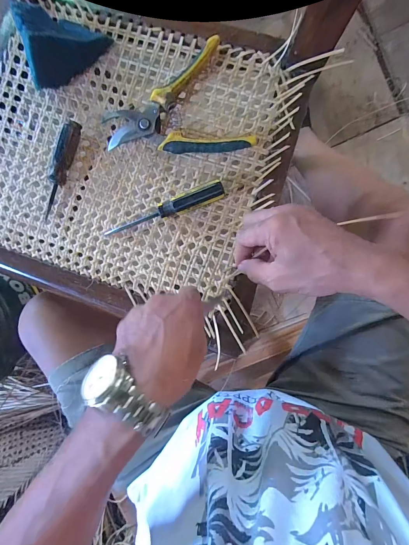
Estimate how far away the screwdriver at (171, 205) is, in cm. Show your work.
Edges: (104, 235), (224, 188)
Actual size across the line of sight ≈ 16.5 cm
Size in the image = √((224 - 104)² + (235 - 188)²) = 129 px
Focal length ≈ 280 px
Distance = focal length · actual size / size in the image = 280 · 16.5 / 129 = 35.8 cm
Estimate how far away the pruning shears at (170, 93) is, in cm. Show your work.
Edges: (107, 142), (256, 142)
Actual size across the line of sight ≈ 18.7 cm
Size in the image = 256 - 107 = 149 px
Distance = focal length · actual size / size in the image = 280 · 18.7 / 149 = 35.1 cm
